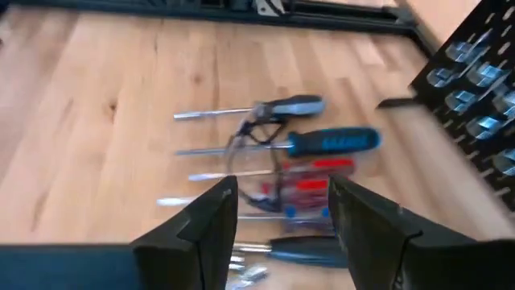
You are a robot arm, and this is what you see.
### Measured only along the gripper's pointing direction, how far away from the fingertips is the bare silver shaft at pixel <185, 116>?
22.8 centimetres.

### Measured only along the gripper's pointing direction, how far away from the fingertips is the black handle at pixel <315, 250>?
9.6 centimetres.

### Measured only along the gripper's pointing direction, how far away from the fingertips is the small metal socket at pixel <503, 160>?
17.4 centimetres.

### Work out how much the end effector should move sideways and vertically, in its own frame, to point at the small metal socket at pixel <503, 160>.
27.1 centimetres right / 6.4 centimetres down.

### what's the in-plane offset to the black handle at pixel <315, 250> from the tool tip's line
4.5 centimetres right / 12.1 centimetres down.

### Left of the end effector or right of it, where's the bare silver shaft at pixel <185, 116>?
Left.

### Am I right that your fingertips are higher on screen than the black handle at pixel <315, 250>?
Yes.

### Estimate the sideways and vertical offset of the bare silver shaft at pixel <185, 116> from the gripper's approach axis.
10.0 centimetres left / 2.7 centimetres down.

